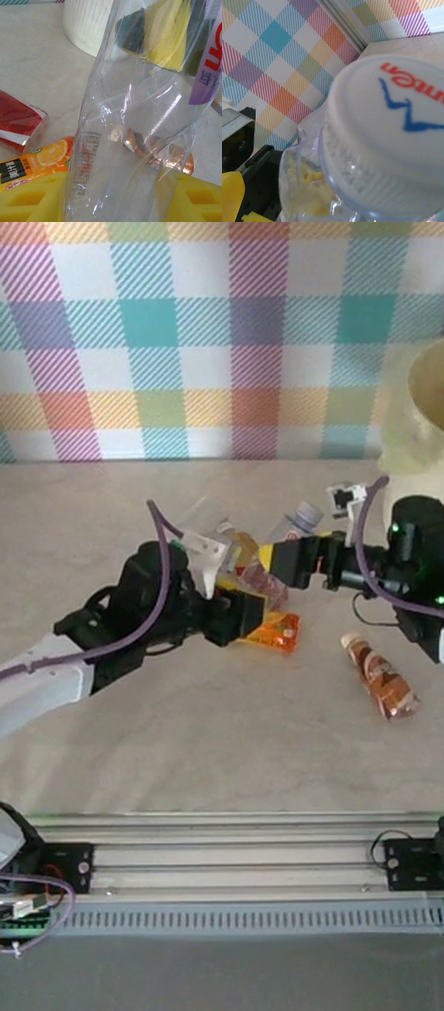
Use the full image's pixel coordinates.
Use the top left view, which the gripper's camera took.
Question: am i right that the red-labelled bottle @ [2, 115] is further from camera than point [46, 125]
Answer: no

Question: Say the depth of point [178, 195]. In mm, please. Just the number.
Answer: 66

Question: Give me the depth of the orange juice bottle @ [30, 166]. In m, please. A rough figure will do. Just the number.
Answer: 0.22

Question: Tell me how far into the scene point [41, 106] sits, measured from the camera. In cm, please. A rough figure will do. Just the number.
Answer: 34

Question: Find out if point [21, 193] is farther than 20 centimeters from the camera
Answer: no

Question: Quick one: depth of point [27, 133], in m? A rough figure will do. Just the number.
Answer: 0.24

